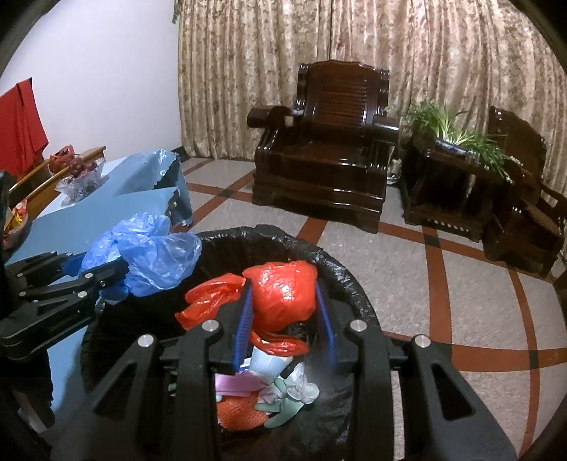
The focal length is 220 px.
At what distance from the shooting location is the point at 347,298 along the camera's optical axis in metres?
0.218

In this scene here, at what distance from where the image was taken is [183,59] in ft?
5.603

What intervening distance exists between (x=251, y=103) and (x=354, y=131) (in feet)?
3.560

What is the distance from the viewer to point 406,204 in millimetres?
1247

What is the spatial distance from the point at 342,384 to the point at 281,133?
132.1 cm

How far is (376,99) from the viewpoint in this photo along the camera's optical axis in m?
1.250

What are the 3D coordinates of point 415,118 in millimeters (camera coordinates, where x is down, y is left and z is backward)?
(-774, -889, -1127)

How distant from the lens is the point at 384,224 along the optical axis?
122.2 centimetres

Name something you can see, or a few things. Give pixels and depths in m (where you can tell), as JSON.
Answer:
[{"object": "orange net", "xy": [241, 411]}, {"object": "blue bag", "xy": [152, 255], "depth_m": 0.139}, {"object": "plant", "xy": [457, 141], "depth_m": 0.899}, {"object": "crumpled red plastic bag", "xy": [279, 294], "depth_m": 0.116}]

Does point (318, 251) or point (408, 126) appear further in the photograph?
point (408, 126)

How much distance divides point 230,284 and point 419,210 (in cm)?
136.4

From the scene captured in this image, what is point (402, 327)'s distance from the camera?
2.210 feet

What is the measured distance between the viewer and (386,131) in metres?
0.851

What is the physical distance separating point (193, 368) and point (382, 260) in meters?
1.058

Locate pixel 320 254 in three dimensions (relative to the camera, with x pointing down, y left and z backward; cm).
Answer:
(2.7, -4.4, -26.7)

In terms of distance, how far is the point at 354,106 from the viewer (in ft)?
4.396

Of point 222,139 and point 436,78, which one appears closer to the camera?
point 436,78

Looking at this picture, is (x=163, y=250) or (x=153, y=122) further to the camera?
(x=153, y=122)
